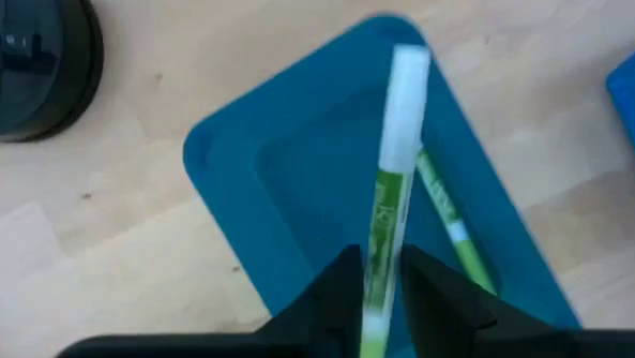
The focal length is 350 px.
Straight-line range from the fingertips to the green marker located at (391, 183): 1.0 in.
